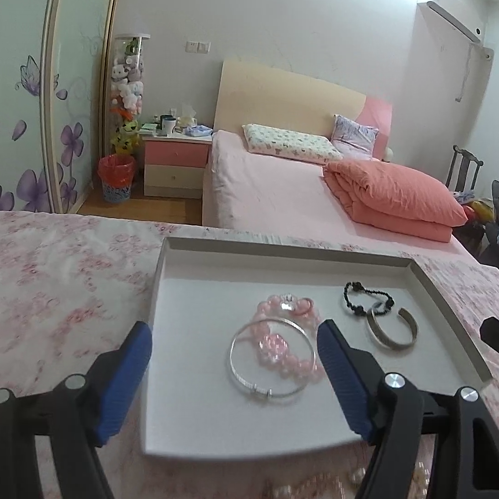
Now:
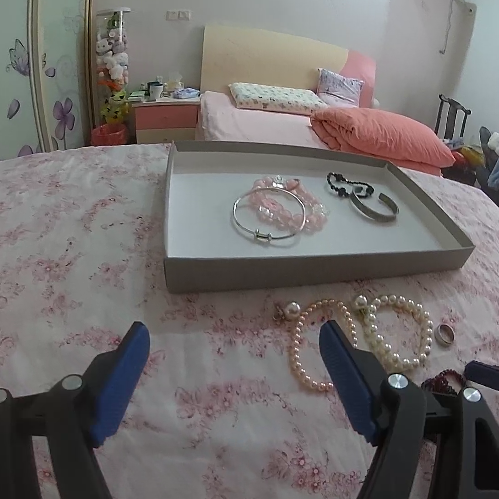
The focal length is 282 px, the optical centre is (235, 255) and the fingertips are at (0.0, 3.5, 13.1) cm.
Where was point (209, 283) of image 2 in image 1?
[192, 464]
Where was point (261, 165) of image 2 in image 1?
[269, 270]
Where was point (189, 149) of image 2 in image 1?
[185, 247]
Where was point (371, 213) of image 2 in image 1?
[389, 341]
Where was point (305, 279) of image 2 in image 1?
[302, 457]
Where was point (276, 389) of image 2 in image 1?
out of view
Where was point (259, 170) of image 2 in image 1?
[266, 278]
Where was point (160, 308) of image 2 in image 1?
[137, 478]
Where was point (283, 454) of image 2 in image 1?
out of view
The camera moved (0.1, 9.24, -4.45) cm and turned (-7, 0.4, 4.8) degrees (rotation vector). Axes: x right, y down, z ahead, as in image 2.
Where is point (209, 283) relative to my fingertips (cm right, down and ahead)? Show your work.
In image 1: (192, 464)
Lens distortion: too large to triangulate
Estimated depth ≈ 19.4 cm
Right of the camera = (x − centre x) × depth / focal length = (209 − 235) × 19.4 / 282 = -1.8 cm
Down from the camera = (y − centre y) × depth / focal length = (283 − 255) × 19.4 / 282 = 1.9 cm
Offset = (right, down, depth) − fingertips = (-1.8, 1.9, 19.4) − (0.0, 3.5, 13.1) = (-1.8, -1.6, 6.3) cm
Between the fingers? no
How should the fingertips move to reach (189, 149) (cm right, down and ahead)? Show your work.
In image 1: (185, 247)
Lens distortion: too large to triangulate
Estimated depth ≈ 32.8 cm
Right of the camera ≈ -5.6 cm
Down from the camera ≈ -13.1 cm
Offset = (right, down, depth) − fingertips = (-5.6, -13.1, 32.8) − (0.0, 3.5, 13.1) = (-5.6, -16.6, 19.7) cm
Between the fingers? no
